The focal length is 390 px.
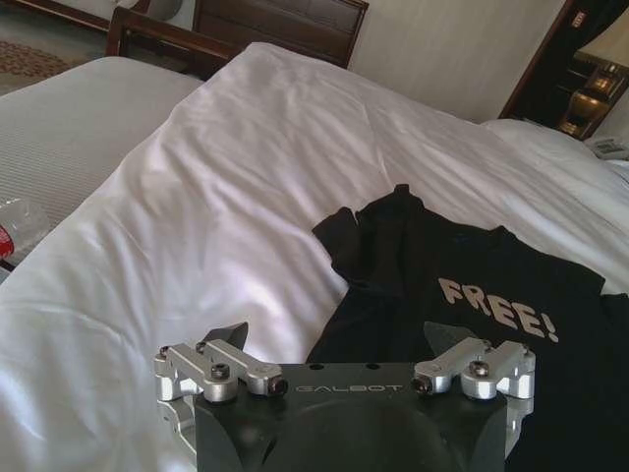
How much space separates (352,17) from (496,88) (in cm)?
155.3

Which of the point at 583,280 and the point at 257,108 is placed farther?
the point at 257,108

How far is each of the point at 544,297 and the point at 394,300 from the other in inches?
11.59

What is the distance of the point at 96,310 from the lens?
0.976 feet

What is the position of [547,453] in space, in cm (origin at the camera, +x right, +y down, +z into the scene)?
(19.7, 18.0, 32.7)

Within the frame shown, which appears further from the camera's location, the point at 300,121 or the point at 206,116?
the point at 300,121

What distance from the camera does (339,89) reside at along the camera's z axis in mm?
1231

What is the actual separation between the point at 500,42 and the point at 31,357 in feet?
12.742

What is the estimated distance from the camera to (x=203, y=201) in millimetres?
487

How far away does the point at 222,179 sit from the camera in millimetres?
533

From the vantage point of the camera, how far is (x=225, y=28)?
2.743m

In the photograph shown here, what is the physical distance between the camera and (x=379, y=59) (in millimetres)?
3305

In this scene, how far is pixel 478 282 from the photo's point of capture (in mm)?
542

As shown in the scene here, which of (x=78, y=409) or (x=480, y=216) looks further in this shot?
(x=480, y=216)

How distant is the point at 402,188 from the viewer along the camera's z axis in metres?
0.614

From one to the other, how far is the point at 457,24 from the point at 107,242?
11.798ft

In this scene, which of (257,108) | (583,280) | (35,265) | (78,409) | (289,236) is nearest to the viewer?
(78,409)

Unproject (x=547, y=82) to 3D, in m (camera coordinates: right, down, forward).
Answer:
(1.946, -1.334, 3.219)

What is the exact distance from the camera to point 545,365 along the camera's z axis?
426 millimetres

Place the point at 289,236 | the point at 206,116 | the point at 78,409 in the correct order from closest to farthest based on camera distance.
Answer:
the point at 78,409 < the point at 289,236 < the point at 206,116

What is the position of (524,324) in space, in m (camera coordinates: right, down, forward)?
(0.264, 0.104, 0.487)

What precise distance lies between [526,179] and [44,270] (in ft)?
3.609

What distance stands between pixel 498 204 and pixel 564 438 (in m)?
0.588
